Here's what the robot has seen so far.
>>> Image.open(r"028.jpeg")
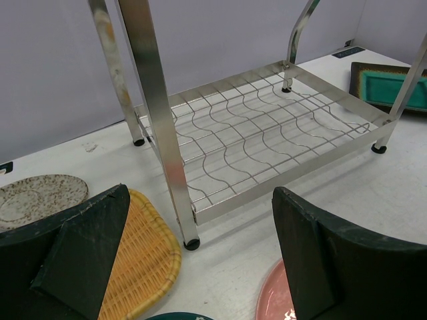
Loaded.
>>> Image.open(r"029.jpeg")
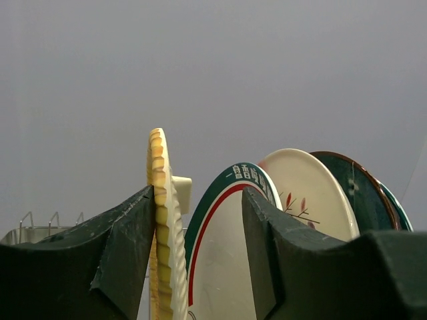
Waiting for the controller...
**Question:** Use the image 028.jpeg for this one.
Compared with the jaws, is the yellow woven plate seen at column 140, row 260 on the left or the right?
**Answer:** left

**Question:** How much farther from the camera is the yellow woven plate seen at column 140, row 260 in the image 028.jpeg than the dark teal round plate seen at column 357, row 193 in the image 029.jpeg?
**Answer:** 5 inches

